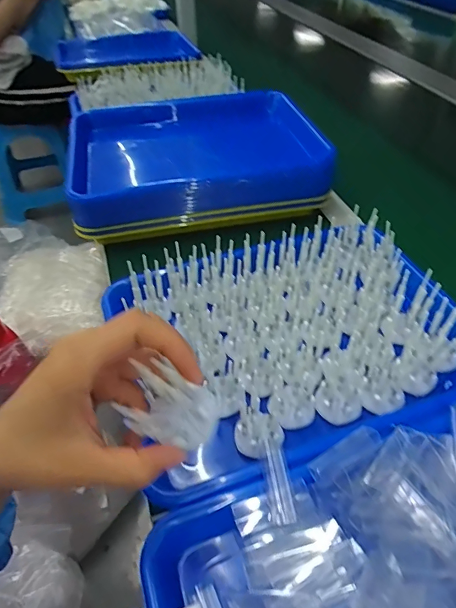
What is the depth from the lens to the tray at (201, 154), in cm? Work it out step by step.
Opposite edges: (66, 179), (335, 148)
Real span parallel to the image plane ≈ 37.6 cm
Apparent span = √((335 − 66)² + (179 − 148)²) = 271 px
Focal length ≈ 430 px
Depth = focal length × real span ÷ apparent span = 430 × 37.6 ÷ 271 = 59.7 cm
